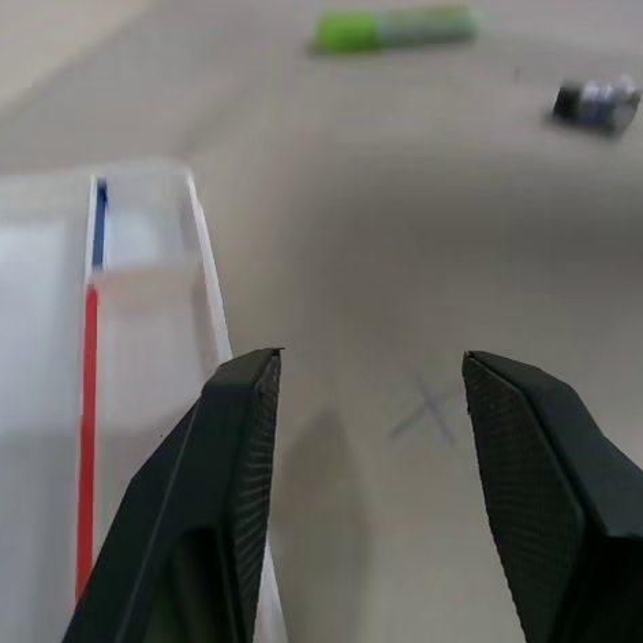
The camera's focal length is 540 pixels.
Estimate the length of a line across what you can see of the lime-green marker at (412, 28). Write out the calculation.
Real size ≈ 10.3 cm
Opposite edges: (317, 32), (476, 26)
Apparent size = sqrt((476 - 317)^2 + (32 - 26)^2) = 159 px
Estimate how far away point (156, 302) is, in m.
0.181
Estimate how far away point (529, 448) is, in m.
0.072
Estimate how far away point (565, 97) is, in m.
0.270
